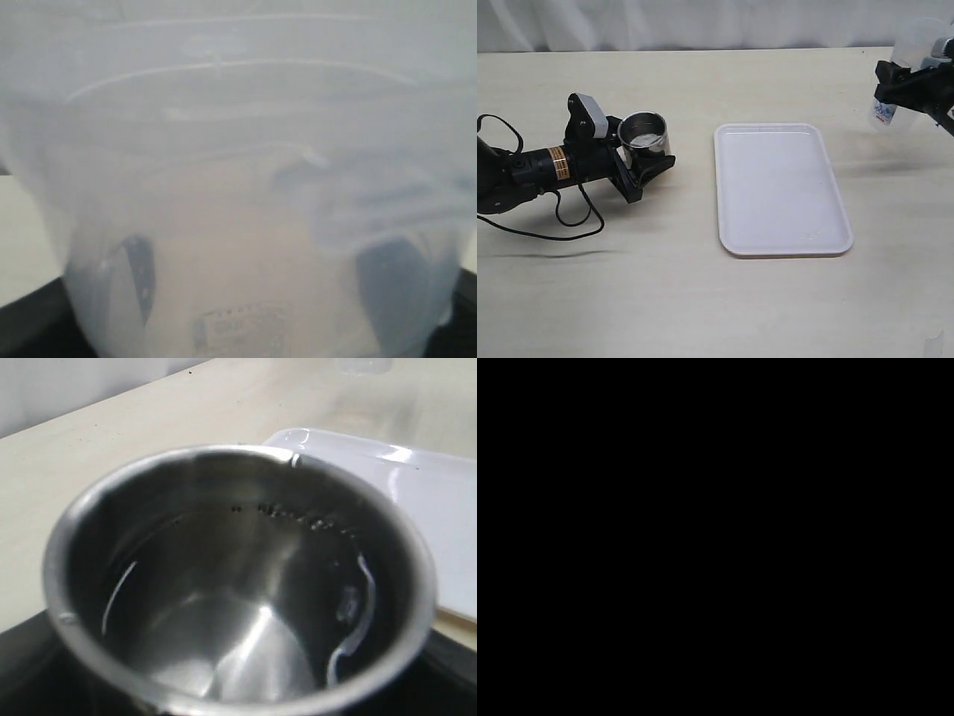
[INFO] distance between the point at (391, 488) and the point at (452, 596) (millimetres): 116
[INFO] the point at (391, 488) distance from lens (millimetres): 299
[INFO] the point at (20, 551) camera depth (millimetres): 239
